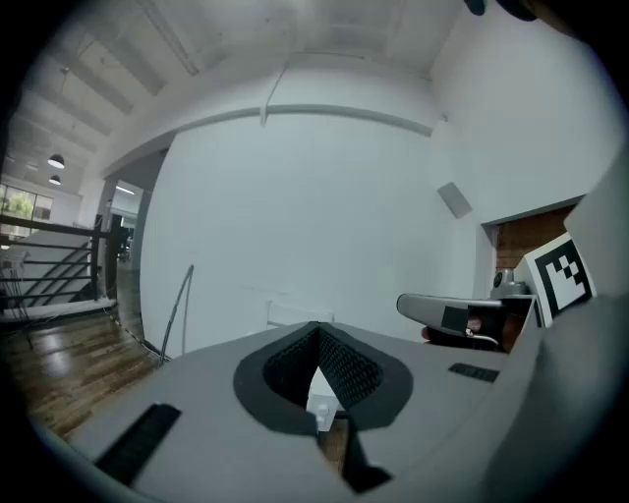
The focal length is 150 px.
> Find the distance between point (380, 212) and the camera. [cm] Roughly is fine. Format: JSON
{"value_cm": 77}
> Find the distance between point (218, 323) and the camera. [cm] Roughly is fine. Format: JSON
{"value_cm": 75}
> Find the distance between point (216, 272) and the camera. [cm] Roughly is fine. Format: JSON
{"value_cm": 77}
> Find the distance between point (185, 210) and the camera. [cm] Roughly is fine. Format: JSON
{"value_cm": 81}
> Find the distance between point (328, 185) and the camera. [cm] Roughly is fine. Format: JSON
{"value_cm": 78}
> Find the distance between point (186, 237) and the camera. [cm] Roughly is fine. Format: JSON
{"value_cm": 79}
